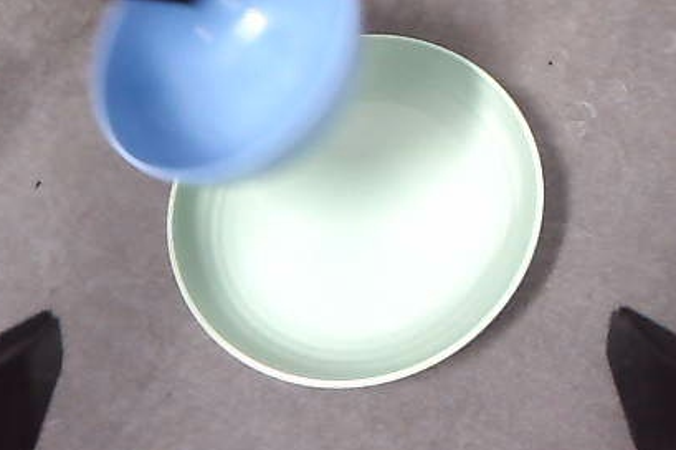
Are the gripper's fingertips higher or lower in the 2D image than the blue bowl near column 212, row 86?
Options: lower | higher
lower

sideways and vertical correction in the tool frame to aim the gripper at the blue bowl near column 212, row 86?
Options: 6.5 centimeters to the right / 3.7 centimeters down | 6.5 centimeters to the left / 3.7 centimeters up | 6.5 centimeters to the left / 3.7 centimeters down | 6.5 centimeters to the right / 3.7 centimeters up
6.5 centimeters to the left / 3.7 centimeters down

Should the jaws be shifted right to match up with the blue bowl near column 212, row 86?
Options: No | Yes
No

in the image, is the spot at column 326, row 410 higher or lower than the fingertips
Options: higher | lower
lower

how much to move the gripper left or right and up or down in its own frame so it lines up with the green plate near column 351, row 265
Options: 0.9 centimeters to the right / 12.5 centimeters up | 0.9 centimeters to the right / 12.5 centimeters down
0.9 centimeters to the right / 12.5 centimeters down

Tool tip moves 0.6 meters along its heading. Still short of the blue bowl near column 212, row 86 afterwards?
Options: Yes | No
No

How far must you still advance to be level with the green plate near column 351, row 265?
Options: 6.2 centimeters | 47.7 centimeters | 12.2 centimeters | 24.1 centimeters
24.1 centimeters

